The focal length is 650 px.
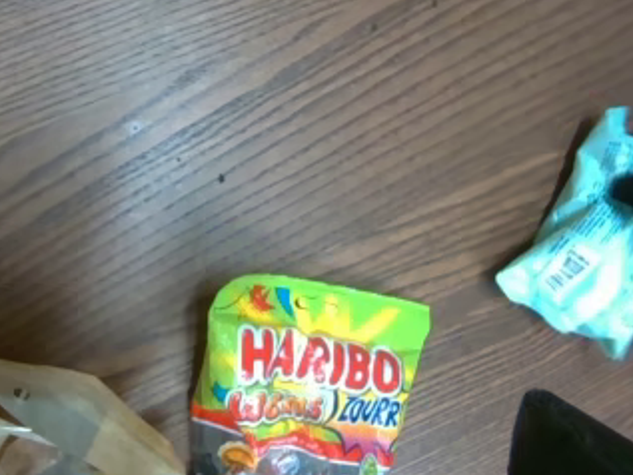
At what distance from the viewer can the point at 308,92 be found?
0.357 meters

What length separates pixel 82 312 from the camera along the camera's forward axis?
32.5 centimetres

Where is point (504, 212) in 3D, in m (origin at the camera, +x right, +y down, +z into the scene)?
(0.106, -0.015, 0.399)

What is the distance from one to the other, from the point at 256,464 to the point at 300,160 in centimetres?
15.7

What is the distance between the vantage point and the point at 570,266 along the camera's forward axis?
38.5 centimetres

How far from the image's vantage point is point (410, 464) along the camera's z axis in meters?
0.390

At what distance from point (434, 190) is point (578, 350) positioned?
0.436 ft

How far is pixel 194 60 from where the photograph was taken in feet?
1.101

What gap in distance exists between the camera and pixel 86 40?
31.7 cm

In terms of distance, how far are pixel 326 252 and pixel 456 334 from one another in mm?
92

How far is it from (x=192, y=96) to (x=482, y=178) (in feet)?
0.570

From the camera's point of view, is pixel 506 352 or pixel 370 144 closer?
pixel 370 144

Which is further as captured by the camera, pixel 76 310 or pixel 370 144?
pixel 370 144

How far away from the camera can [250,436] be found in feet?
1.027

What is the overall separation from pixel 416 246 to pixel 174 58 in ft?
0.560

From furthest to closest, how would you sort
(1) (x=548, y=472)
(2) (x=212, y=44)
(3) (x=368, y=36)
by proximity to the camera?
1. (3) (x=368, y=36)
2. (2) (x=212, y=44)
3. (1) (x=548, y=472)

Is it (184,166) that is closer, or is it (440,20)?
(184,166)

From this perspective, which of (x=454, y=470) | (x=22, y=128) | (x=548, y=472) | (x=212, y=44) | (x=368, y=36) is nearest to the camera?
(x=548, y=472)

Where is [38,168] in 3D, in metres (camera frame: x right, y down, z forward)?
(-0.142, -0.035, 0.313)

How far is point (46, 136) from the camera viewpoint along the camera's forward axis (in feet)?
1.029

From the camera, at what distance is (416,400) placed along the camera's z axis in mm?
389

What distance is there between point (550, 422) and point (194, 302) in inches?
10.57

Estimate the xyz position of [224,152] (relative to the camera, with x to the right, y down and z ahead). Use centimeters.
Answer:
(-5.0, -4.6, 34.4)
